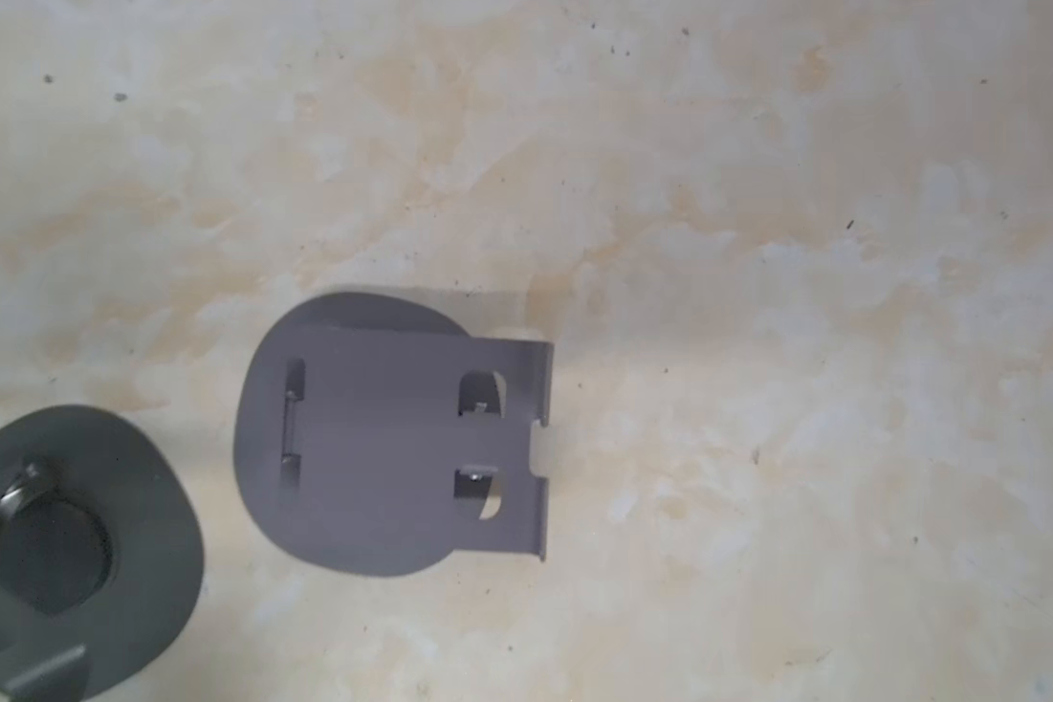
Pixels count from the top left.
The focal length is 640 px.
**Looking at the picture, what's the actual width of the stand at pixel (394, 435), in cm?**
9.3 centimetres

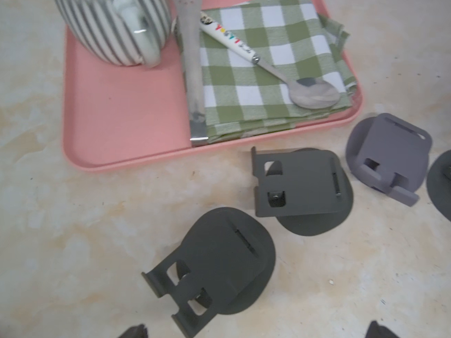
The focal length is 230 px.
**Looking at the picture, what's the actual width of the folded dark stand at pixel (216, 266), in cm?**
9.2 centimetres

